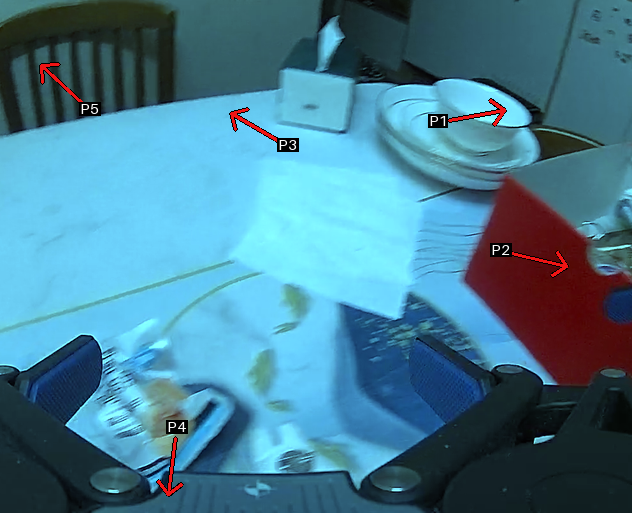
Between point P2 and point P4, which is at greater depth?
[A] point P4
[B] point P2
B
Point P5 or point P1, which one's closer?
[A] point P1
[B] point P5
A
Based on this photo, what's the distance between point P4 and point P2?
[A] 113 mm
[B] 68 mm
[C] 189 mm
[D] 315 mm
D
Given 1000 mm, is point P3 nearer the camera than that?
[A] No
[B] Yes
B
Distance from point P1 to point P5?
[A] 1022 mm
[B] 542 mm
A
